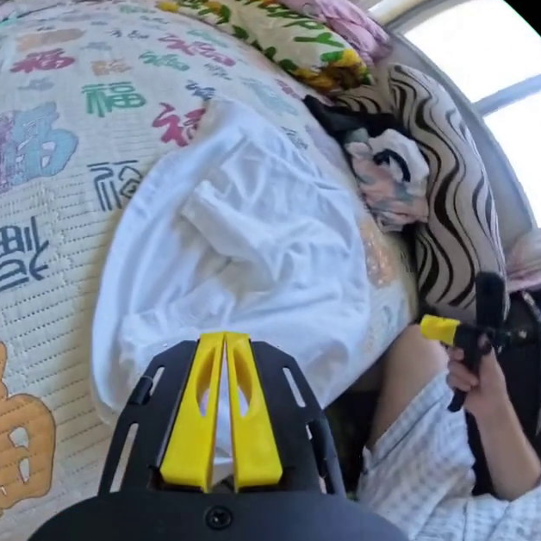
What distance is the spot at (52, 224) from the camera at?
It's roughly 19.0 centimeters from the lens.
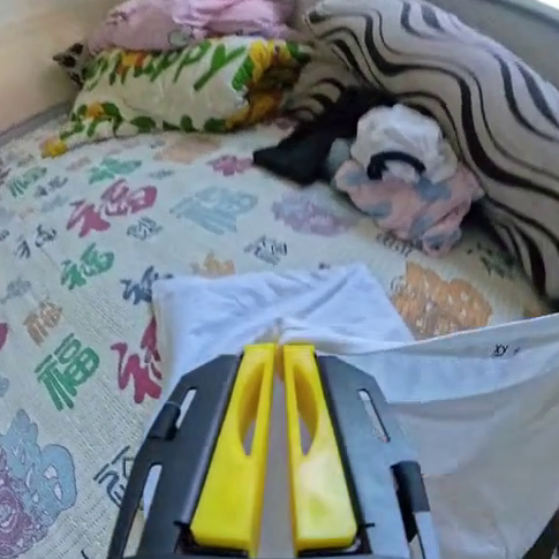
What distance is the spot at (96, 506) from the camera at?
It's roughly 29.9 centimeters from the lens.
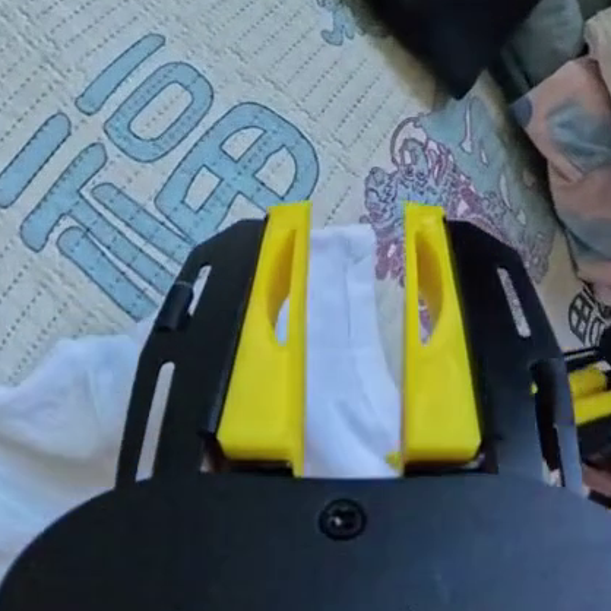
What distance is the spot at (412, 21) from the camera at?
It's roughly 27.3 centimeters from the lens.
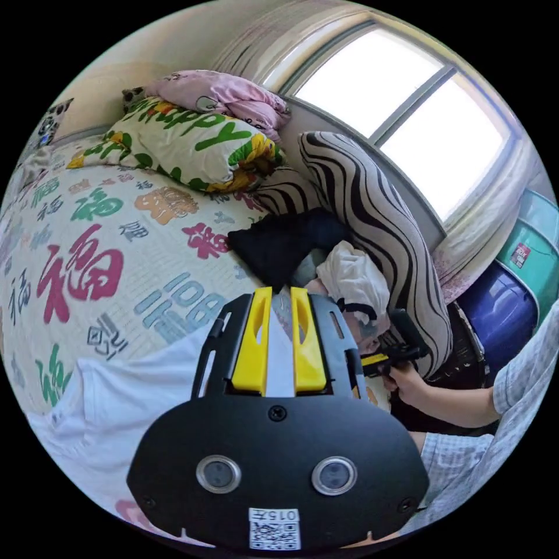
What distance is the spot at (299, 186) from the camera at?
It's roughly 76.3 centimeters from the lens.
